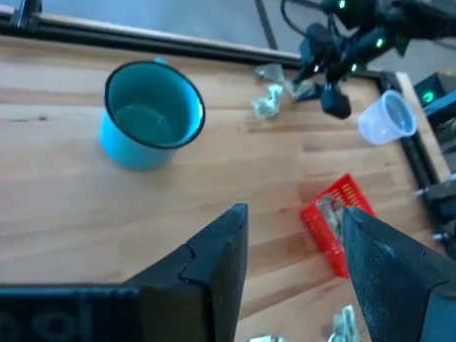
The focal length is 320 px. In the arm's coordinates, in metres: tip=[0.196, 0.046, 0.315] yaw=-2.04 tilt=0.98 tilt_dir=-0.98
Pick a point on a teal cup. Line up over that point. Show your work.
Teal cup: at (154, 115)
Going straight down, the gripper lands at: (104, 293)
Error right in the picture: about 0.012 m
Error up in the picture: about 0.230 m
Picture right, in the arm's axes = (cos(yaw), sin(yaw)) = (cos(-2.04), sin(-2.04)) = (-0.452, -0.892)
Picture up, in the arm's axes = (-sin(yaw), cos(yaw)) = (0.892, -0.452)
Move = error right * picture right + error up * picture up = 0.012 * (-0.452, -0.892) + 0.230 * (0.892, -0.452) = (0.200, -0.115) m
Goal = tip + move = (0.196, 0.046) + (0.200, -0.115) = (0.396, -0.069) m
Distance to move = sqrt(0.200^2 + (-0.115)^2) = 0.231 m
Lined up before moving (within 0.02 m)? 0.231 >= 0.02, so no
